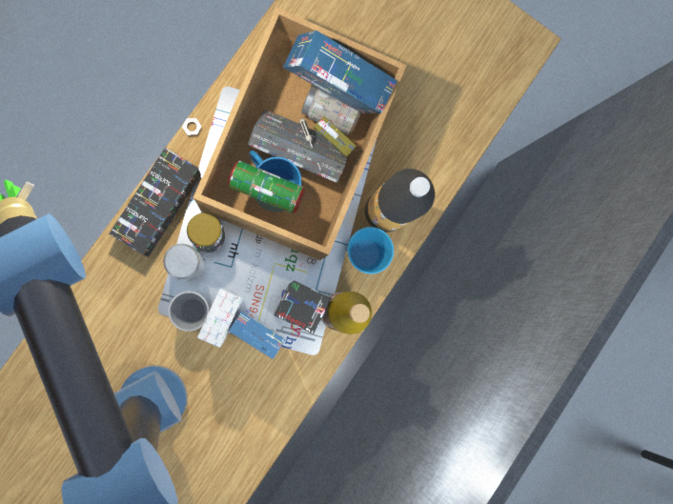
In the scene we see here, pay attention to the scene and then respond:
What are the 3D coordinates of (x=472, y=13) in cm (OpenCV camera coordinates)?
(28.8, -50.6, 154.0)

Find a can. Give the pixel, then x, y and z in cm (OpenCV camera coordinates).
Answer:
(183, 262), at (-27.8, 1.9, 130.8)

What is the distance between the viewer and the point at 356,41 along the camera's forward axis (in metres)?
1.506

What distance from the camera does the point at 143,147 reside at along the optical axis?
228.2 centimetres

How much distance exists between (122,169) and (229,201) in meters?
0.956

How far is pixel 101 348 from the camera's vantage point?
1400 millimetres

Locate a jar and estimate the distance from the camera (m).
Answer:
[330,109], 1.411 m

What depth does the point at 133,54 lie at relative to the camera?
7.546 feet

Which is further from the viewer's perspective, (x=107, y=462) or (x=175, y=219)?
(x=175, y=219)

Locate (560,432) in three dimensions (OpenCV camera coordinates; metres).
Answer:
(0.736, 0.593, 2.369)

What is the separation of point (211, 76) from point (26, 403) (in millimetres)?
1289

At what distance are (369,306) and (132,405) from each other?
1.407 feet

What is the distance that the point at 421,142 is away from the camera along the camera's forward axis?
1.506 metres

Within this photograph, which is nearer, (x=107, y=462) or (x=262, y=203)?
(x=107, y=462)

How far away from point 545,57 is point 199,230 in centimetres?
82.8

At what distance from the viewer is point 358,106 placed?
4.435 ft

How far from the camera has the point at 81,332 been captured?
2.963 ft

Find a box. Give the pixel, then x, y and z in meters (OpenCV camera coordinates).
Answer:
[335, 136], at (-0.003, -0.212, 1.331)

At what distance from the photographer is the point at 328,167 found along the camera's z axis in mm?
1387
